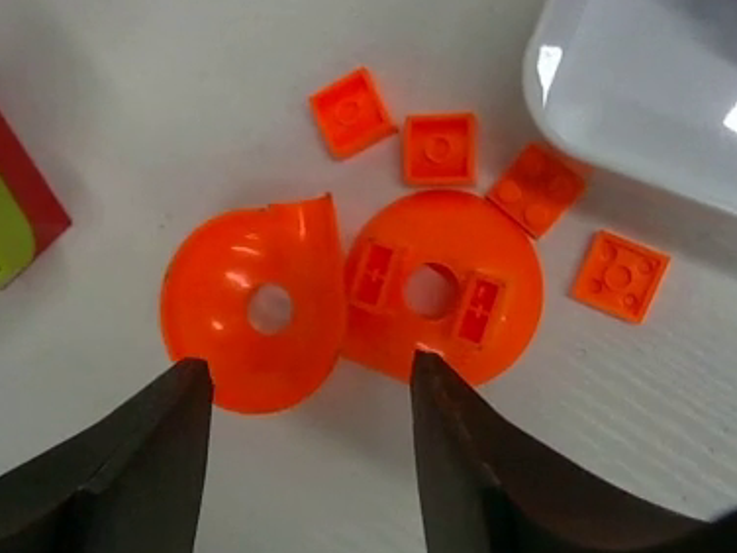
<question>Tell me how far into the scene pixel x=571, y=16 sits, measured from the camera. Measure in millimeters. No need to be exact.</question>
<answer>171 mm</answer>
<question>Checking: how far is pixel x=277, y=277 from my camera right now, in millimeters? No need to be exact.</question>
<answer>182 mm</answer>
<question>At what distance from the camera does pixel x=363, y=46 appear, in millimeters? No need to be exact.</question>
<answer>188 mm</answer>
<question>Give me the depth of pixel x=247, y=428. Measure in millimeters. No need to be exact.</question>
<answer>198 mm</answer>
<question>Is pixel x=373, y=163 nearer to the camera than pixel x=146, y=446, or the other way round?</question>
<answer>Pixel x=146, y=446</answer>
